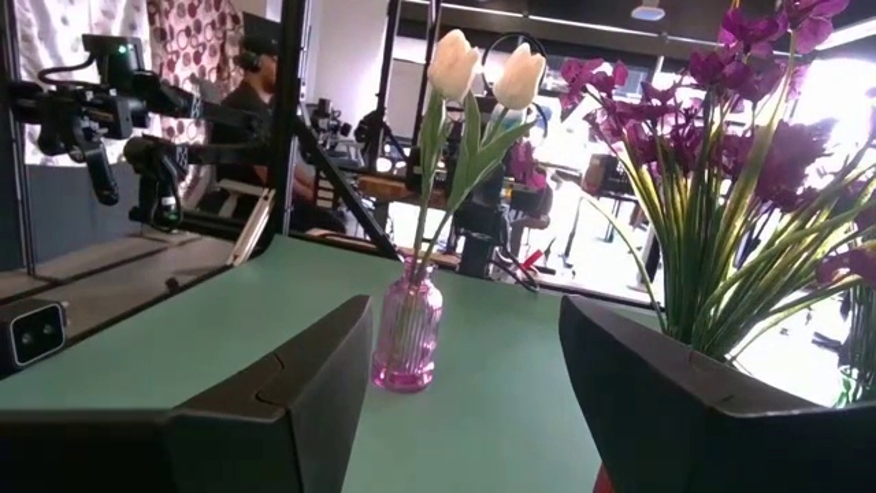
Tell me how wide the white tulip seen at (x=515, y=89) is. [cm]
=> 3.0 centimetres
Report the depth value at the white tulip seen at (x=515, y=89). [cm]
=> 34.5 centimetres
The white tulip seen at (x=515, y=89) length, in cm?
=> 4.2 centimetres
